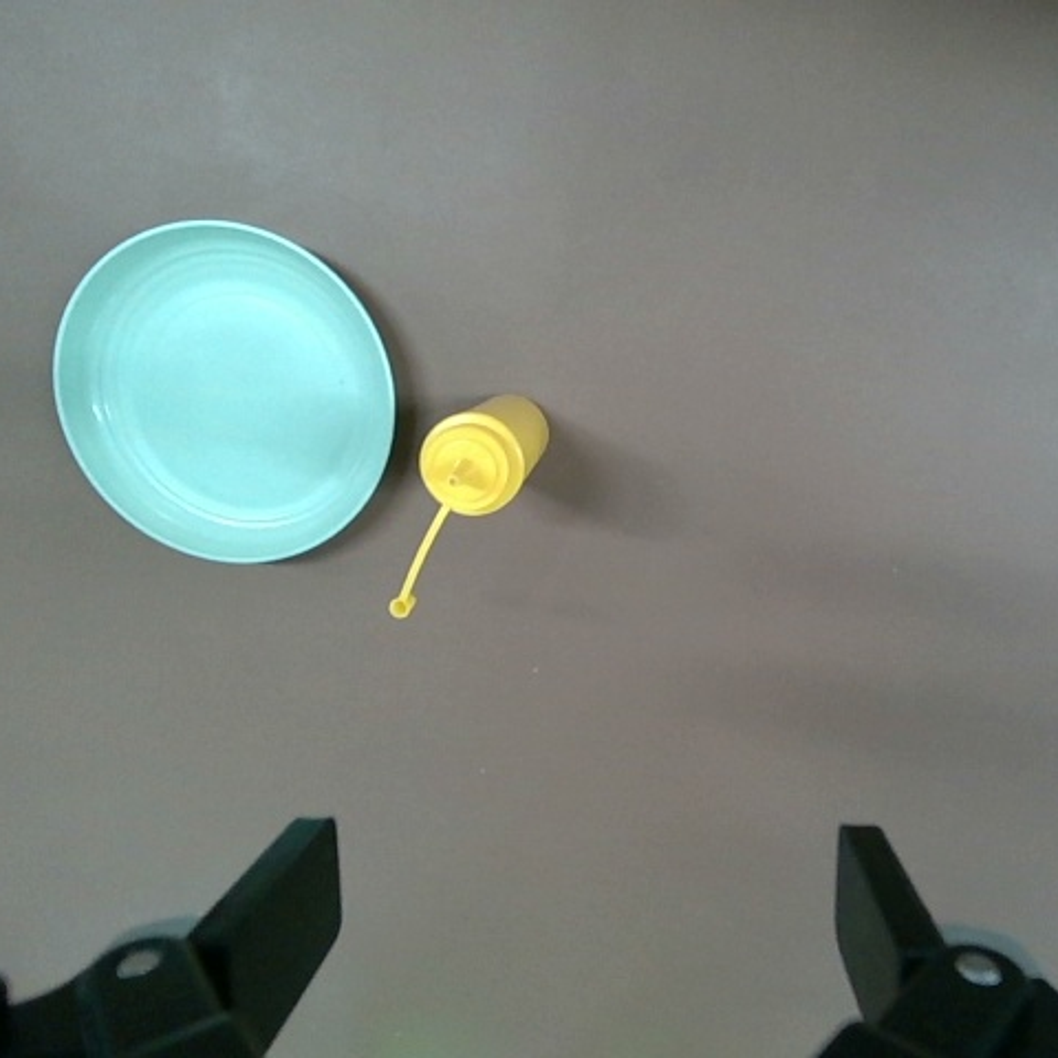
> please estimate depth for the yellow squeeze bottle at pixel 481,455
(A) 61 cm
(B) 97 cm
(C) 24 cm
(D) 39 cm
(D)
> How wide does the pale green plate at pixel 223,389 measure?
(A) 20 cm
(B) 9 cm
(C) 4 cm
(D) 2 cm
(A)
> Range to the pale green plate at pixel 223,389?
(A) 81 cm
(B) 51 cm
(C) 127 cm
(B)
